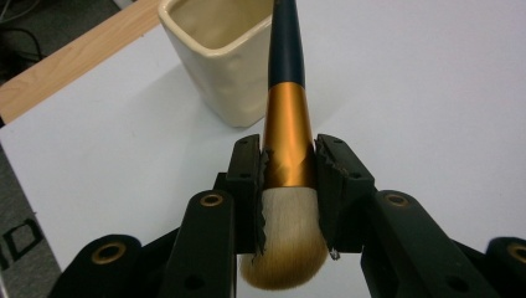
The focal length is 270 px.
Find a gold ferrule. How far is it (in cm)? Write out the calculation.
Pixel: (287, 138)
Opposite edges: (264, 135), (310, 135)
Span in pixels = 310 - 264 = 46 px
Real span ≈ 1.8 cm
Depth = focal length × real span / span in pixels = 270 × 1.8 / 46 = 10.6 cm
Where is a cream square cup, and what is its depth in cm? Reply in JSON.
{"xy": [217, 29], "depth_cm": 25.3}
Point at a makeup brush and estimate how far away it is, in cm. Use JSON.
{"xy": [277, 270], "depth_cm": 8.1}
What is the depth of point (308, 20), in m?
0.32
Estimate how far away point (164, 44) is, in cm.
33.2
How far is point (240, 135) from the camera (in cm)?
27.1
